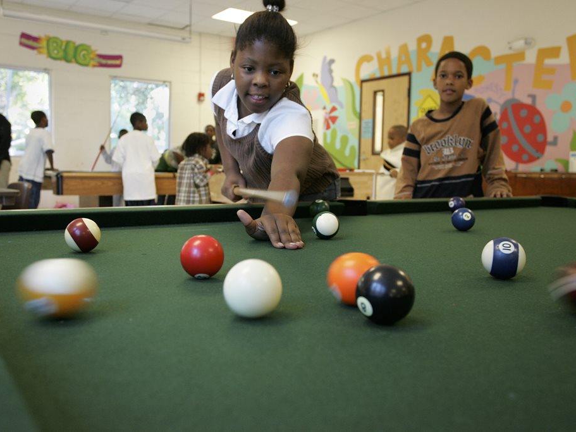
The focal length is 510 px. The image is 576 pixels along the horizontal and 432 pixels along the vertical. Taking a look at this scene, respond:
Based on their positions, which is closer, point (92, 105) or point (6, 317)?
point (6, 317)

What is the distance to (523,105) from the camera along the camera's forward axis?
623cm

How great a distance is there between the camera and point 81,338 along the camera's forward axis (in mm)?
764

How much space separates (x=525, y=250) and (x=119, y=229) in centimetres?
146

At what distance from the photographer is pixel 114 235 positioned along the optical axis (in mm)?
1789

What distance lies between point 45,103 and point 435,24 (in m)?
6.32

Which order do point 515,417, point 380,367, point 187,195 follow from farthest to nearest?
point 187,195, point 380,367, point 515,417

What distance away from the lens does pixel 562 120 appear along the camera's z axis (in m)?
5.88

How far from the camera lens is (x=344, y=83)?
354 inches

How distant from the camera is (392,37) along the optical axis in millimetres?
7948

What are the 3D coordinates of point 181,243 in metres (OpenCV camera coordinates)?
(-0.35, 0.09, 1.66)

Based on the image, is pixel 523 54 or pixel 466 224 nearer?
pixel 466 224

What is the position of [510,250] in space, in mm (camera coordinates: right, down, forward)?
(548, 84, 1253)

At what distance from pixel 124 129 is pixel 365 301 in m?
8.08

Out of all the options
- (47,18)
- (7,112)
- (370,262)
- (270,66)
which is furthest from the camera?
(7,112)

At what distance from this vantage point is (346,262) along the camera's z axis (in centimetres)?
104

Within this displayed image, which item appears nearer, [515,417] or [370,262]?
[515,417]

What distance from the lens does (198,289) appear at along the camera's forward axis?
1094mm

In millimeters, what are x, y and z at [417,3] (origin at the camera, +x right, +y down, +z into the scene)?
(1910, -3133, 7487)

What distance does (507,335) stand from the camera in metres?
0.83

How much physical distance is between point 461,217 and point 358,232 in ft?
1.47

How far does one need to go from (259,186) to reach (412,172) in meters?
1.42

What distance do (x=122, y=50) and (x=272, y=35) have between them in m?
8.09
